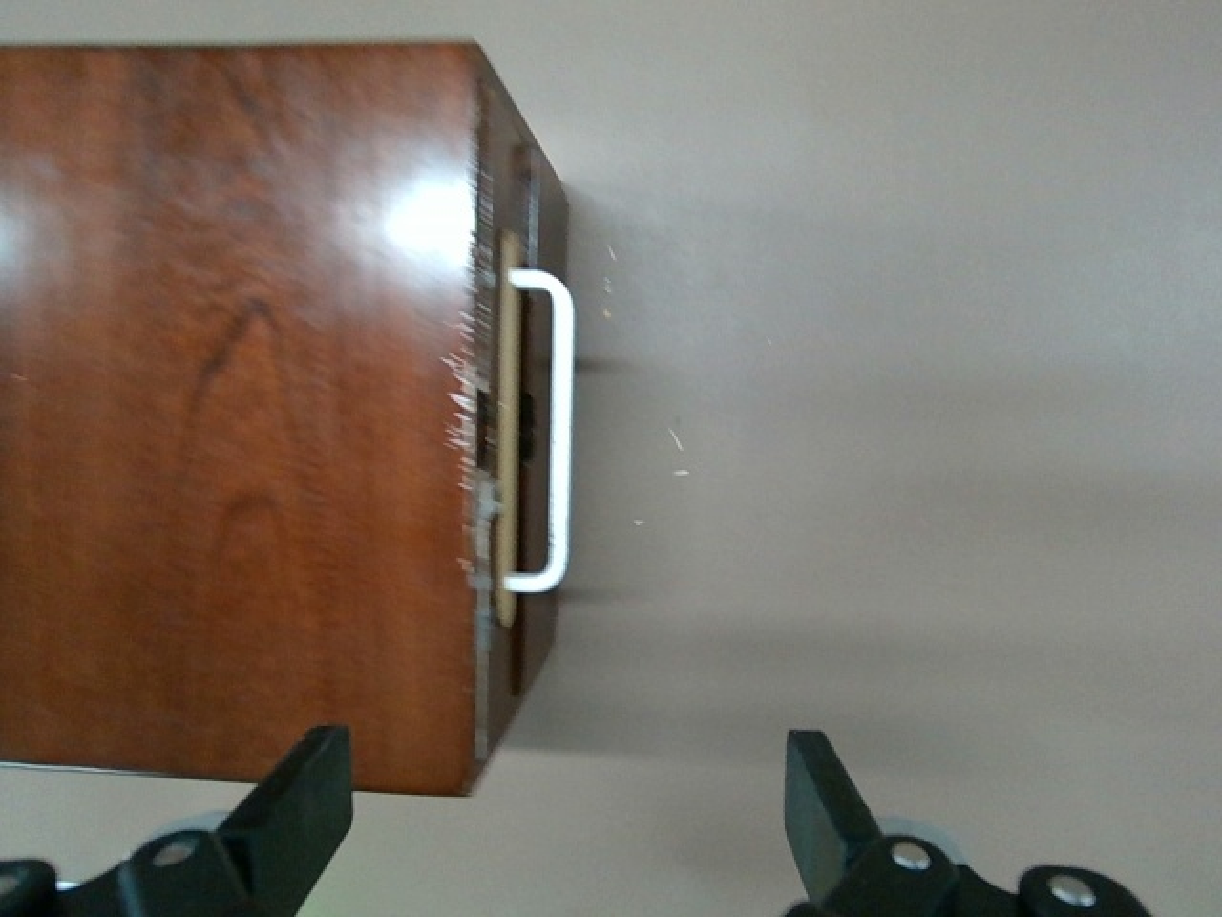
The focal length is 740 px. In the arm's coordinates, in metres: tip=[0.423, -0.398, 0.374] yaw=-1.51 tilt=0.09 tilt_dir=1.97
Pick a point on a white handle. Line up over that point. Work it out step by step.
White handle: pixel (524, 277)
Where the gripper would land: (649, 490)
Gap right in the picture ≈ -0.054 m
Gap up in the picture ≈ 0.133 m
Picture right, in the arm's axes = (cos(yaw), sin(yaw)) = (cos(-1.51), sin(-1.51)) = (0.061, -0.998)
Picture up, in the arm's axes = (-sin(yaw), cos(yaw)) = (0.998, 0.061)
Move = gap right × picture right + gap up × picture up = -0.054 × (0.061, -0.998) + 0.133 × (0.998, 0.061) = (0.129, 0.062) m
New position = tip + move = (0.423, -0.398) + (0.129, 0.062) = (0.552, -0.336) m
Length of the move = √(0.129² + 0.062²) = 0.143 m
Lined up before the move (within 0.02 m)? 0.143 ≥ 0.02, so no
